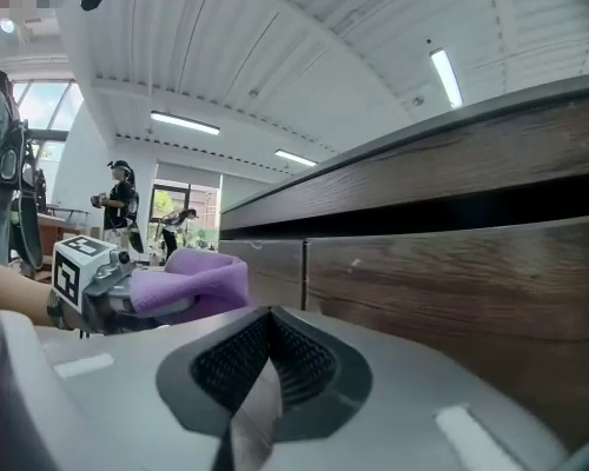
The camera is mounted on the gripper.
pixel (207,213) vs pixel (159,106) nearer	pixel (159,106)
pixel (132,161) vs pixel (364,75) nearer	pixel (364,75)
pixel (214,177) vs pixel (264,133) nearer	pixel (264,133)
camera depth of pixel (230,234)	1.5 ft
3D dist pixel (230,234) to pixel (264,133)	10.4 ft
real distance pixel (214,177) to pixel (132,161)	6.9 ft
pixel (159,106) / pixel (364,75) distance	10.6 ft
